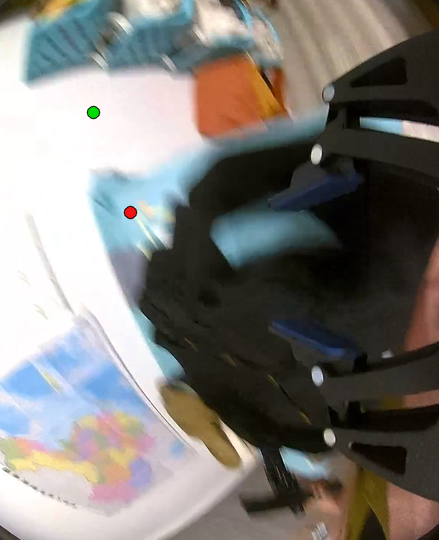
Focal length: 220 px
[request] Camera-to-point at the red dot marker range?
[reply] 0.388m
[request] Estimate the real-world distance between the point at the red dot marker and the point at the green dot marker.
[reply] 0.312m
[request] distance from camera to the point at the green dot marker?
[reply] 0.378m
